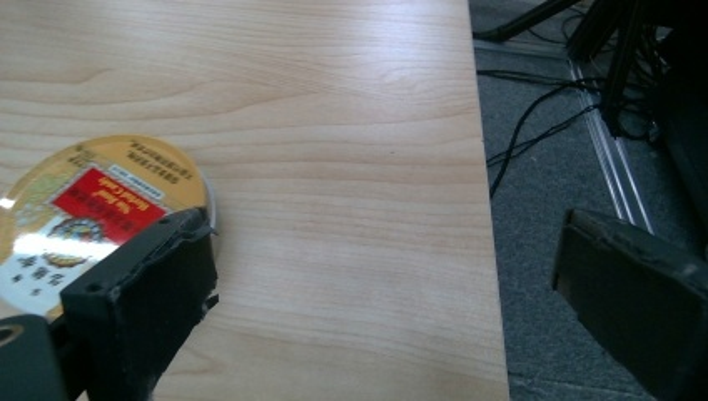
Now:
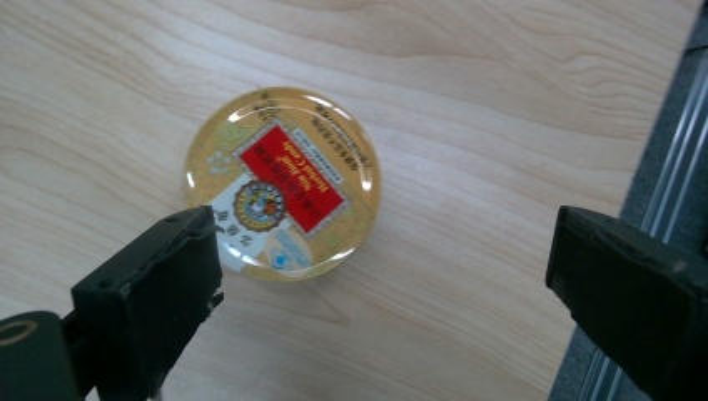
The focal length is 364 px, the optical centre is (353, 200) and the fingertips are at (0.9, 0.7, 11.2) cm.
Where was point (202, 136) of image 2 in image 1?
[12, 194]
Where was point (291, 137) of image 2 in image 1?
[107, 173]
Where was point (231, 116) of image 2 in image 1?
[44, 171]
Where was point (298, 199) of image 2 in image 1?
[117, 223]
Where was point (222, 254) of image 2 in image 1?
[23, 301]
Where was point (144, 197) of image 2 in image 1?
out of view
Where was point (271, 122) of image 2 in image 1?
[86, 166]
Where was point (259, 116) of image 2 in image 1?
[74, 164]
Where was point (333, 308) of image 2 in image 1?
[199, 355]
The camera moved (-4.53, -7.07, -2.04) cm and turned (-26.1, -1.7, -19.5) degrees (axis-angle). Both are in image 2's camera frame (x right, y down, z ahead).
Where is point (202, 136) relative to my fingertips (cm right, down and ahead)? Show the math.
Same point in image 1: (12, 194)
Lens distortion: small
Corrected for the turn = (12, 194) rotated by (26.1, 1.7, 19.5) degrees = (20, -122)
Shift in y = -122 - 136 = -258 px
Pixels from centre = -122 - 200 = -322 px
Depth = (focal length * move down - pixels from centre * move ahead) / shift = (364 * (-7.07) - (-322) * (-2.04)) / (-258) = (-2573.48 - 656.88) / (-258) = -3230.36 / (-258) = 12.5 cm
Right of the camera = (x - centre x) * depth / focal length = (202 - 353) * 12.5 / 364 = -5.2 cm
Down from the camera = (y - centre y) * depth / focal length = (136 - 200) * 12.5 / 364 = -2.2 cm
From the fingertips = (right, down, depth) - fingertips = (-5.2, -2.2, 12.5) - (0.9, 0.7, 11.2) = (-6.1, -2.9, 1.3) cm
Between the fingers? no
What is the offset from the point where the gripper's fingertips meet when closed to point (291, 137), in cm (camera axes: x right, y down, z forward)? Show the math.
Same point in image 1: (107, 173)
Lens distortion: small
Corrected for the turn = (107, 173) rotated by (26.1, 1.7, 19.5) degrees = (130, -110)
Shift in y = -110 - 137 = -247 px
Pixels from centre = -110 - 200 = -310 px
Depth = (focal length * move down - pixels from centre * move ahead) / shift = (364 * (-7.07) - (-310) * (-2.04)) / (-247) = (-2573.48 - 632.4) / (-247) = -3205.88 / (-247) = 13.0 cm
Right of the camera = (x - centre x) * depth / focal length = (291 - 353) * 13.0 / 364 = -2.2 cm
Down from the camera = (y - centre y) * depth / focal length = (137 - 200) * 13.0 / 364 = -2.2 cm
From the fingertips = (right, down, depth) - fingertips = (-2.2, -2.2, 13.0) - (0.9, 0.7, 11.2) = (-3.1, -2.9, 1.8) cm
Between the fingers? no
